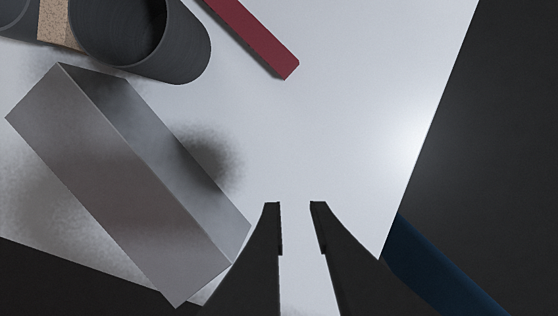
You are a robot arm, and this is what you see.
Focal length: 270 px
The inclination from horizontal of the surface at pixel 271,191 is 0°.
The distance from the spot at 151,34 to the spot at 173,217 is 17.5 cm.
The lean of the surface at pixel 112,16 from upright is 0°.
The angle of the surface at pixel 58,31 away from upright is 90°.
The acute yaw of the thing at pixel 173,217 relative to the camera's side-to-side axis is 50°.
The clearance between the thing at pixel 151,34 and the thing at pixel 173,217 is 2.3 cm.
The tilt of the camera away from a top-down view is 9°.
